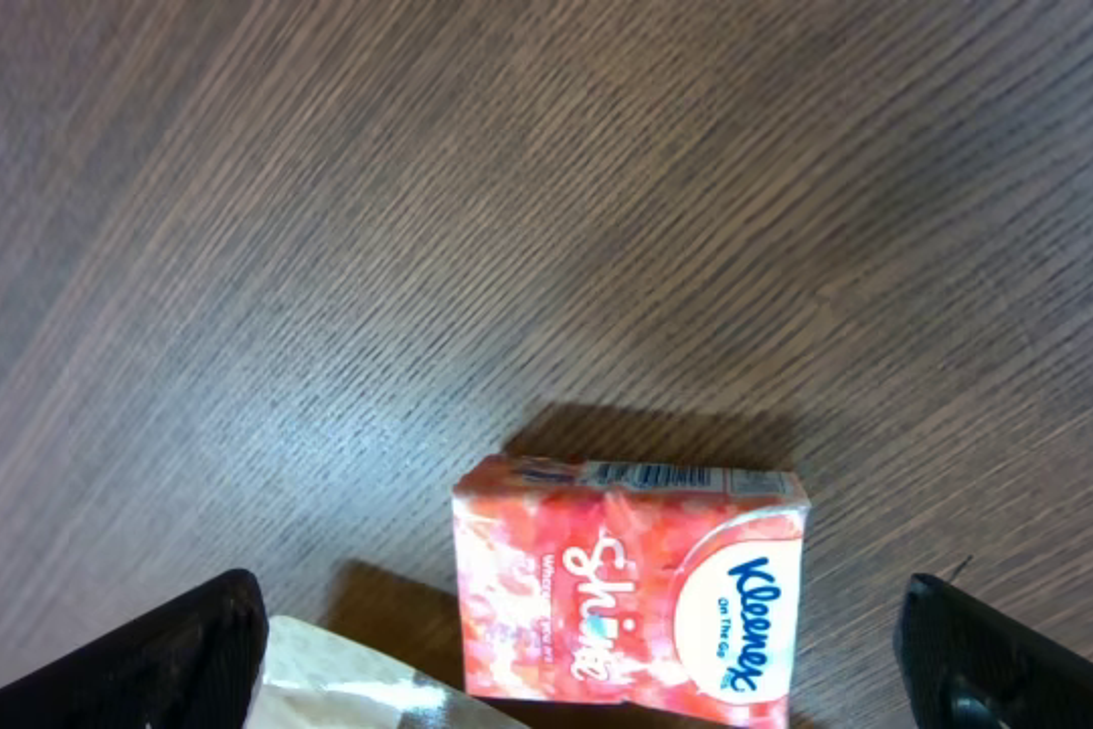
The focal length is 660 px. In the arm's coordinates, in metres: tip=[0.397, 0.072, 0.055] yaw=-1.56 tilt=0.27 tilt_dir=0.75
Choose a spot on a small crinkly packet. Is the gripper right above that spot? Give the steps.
Small crinkly packet: at (630, 559)
Spot straight below the gripper: (619, 486)
Offset right in the image ≈ 0.004 m
Offset up in the image ≈ -0.013 m
Image right, in the arm's axes = (cos(yaw), sin(yaw)) = (cos(-1.56), sin(-1.56)) = (0.011, -1.000)
Image up, in the arm's axes = (-sin(yaw), cos(yaw)) = (1.000, 0.011)
Move = offset right × image right + offset up × image up = 0.004 × (0.011, -1.000) + (-0.013) × (1.000, 0.011) = (-0.013, -0.004) m
Goal = tip + move = (0.397, 0.072) + (-0.013, -0.004) = (0.384, 0.068) m
Distance to move = √((-0.013)² + (-0.004)²) = 0.014 m
Lined up (within 0.02 m)? 0.014 < 0.02, so yes
